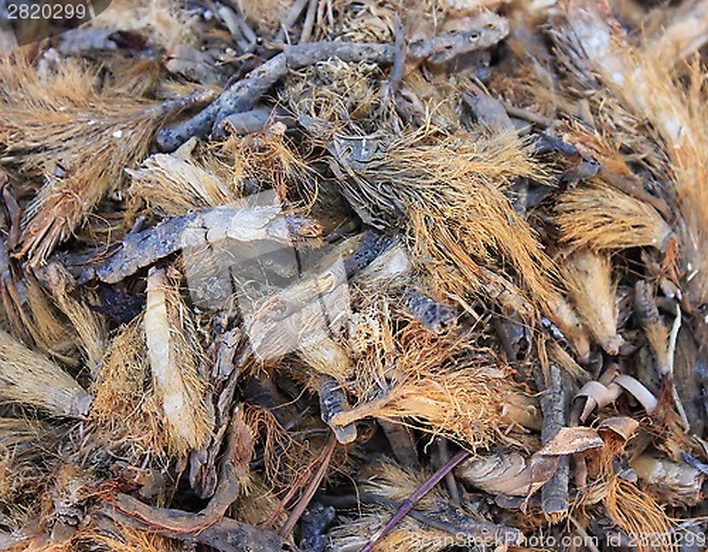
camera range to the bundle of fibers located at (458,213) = 36.9 cm
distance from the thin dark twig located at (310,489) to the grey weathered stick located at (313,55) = 15.1 cm
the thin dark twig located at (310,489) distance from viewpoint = 37.1 cm
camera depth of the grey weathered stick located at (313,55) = 40.7 cm
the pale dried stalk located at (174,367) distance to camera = 36.2 cm
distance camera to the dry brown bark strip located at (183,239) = 36.7 cm
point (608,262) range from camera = 40.9 cm
